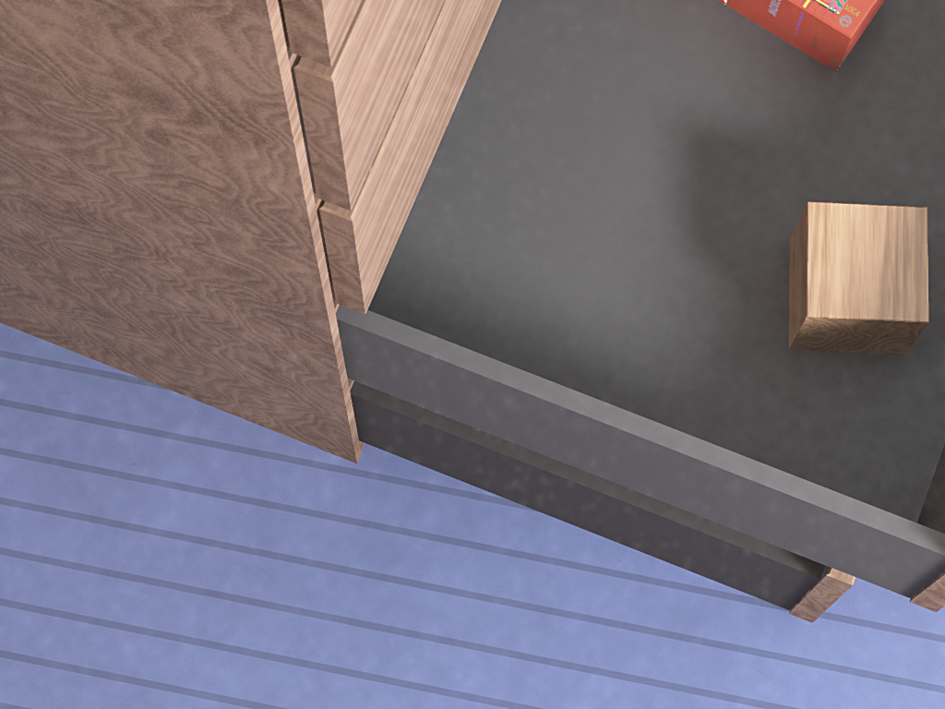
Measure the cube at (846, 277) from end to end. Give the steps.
Physical size ~ 6.2 cm
Edges: (789, 275), (927, 281)
Size in pixels = sqrt((927 - 789)**2 + (281 - 275)**2) = 138 px
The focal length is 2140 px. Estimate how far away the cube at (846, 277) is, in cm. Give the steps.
Distance from the camera = focal length * physical size / size in pixels = 2140 * 6.2 / 138 = 96.1 cm
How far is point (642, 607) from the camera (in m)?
1.030
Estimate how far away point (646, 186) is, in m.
0.955
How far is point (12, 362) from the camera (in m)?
1.061
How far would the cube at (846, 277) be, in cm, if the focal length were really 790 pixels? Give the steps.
Distance from the camera = focal length * physical size / size in pixels = 790 * 6.2 / 138 = 35.5 cm
